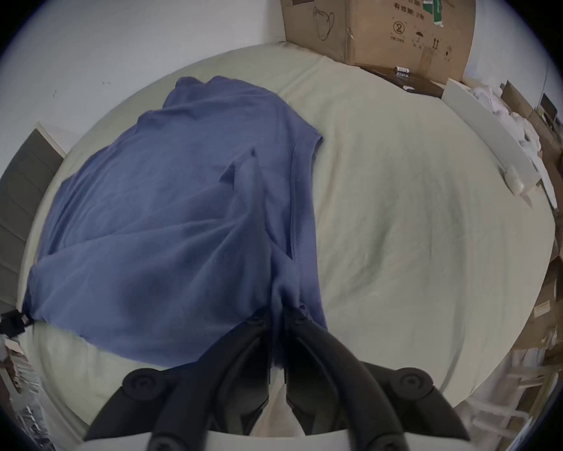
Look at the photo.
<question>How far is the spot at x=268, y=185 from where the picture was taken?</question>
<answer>14.3 centimeters</answer>
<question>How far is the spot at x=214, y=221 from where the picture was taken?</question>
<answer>13.6 centimeters</answer>
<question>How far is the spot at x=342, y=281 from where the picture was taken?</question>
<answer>9.7 centimeters</answer>
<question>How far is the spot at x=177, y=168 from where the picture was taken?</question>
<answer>16.5 centimeters</answer>
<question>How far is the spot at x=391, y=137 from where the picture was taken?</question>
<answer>15.4 centimeters</answer>
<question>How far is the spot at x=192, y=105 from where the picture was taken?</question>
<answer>20.8 centimeters</answer>
